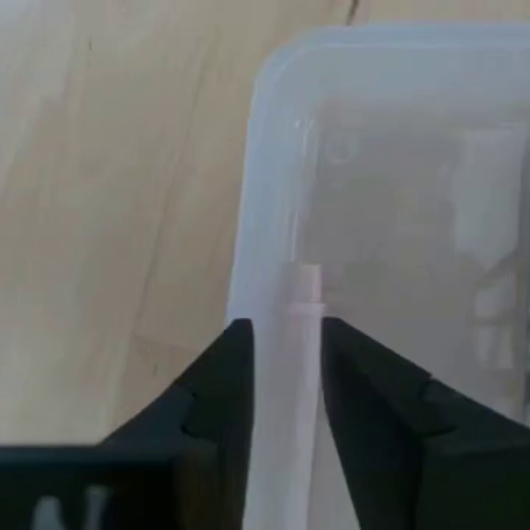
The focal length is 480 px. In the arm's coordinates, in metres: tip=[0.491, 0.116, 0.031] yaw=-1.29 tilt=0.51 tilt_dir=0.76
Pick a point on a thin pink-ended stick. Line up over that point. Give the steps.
Thin pink-ended stick: pixel (302, 295)
Going straight down, the gripper lands at: (303, 339)
Error right in the picture ≈ -0.001 m
Error up in the picture ≈ 0.013 m
Picture right, in the arm's axes = (cos(yaw), sin(yaw)) = (cos(-1.29), sin(-1.29)) = (0.277, -0.961)
Picture up, in the arm's axes = (-sin(yaw), cos(yaw)) = (0.961, 0.277)
Move = error right × picture right + error up × picture up = -0.001 × (0.277, -0.961) + 0.013 × (0.961, 0.277) = (0.012, 0.005) m
Target = tip + move = (0.491, 0.116) + (0.012, 0.005) = (0.503, 0.121) m
Length of the move = √(0.012² + 0.005²) = 0.013 m
Lined up before the move (within 0.02 m)? 0.013 < 0.02, so yes
